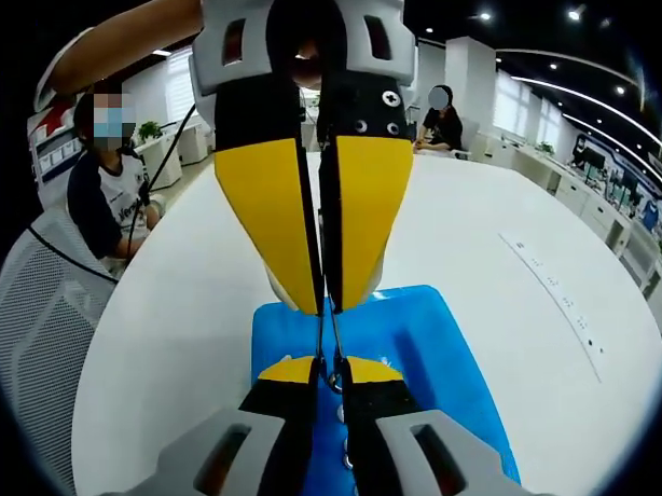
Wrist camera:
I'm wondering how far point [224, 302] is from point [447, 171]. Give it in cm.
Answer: 59.2 cm
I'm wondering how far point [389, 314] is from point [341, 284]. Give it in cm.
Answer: 10.5 cm
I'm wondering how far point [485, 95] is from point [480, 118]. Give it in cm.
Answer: 50.2 cm
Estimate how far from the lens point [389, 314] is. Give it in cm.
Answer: 15.1 cm
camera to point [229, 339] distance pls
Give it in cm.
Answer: 16.5 cm
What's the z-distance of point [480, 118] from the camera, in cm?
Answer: 297.6 cm
